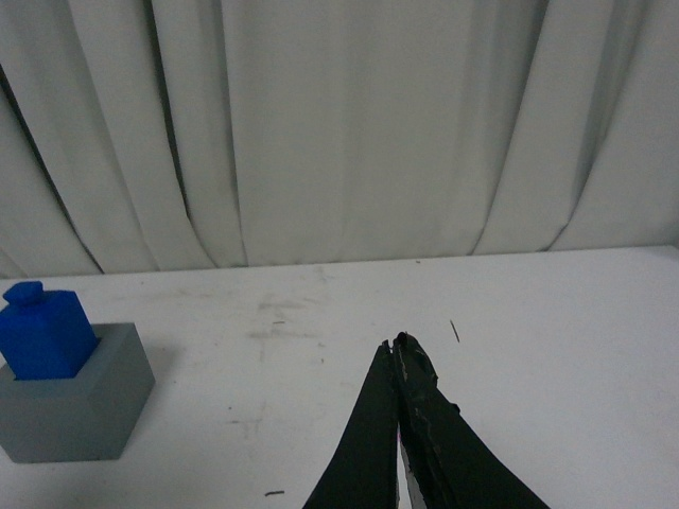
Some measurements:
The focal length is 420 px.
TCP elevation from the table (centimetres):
25.8
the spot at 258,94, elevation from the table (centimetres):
25.1
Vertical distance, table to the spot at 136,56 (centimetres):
29.4
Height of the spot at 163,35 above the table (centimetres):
31.2
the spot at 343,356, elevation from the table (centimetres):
0.0
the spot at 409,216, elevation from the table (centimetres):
8.2
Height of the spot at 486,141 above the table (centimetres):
18.4
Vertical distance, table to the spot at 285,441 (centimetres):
0.0
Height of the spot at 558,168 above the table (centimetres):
14.8
